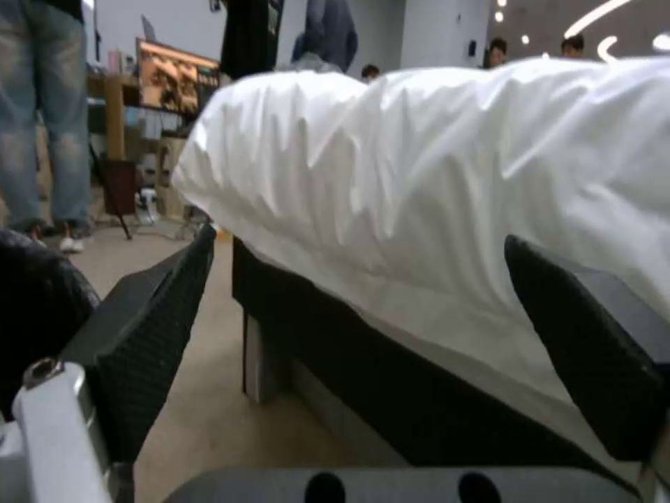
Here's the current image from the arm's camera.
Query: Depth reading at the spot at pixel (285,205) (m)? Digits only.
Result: 0.43
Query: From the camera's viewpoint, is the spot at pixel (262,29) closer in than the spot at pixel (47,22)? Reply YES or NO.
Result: NO
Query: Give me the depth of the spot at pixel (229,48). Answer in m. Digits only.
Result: 1.77
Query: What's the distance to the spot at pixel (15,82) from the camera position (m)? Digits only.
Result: 1.22
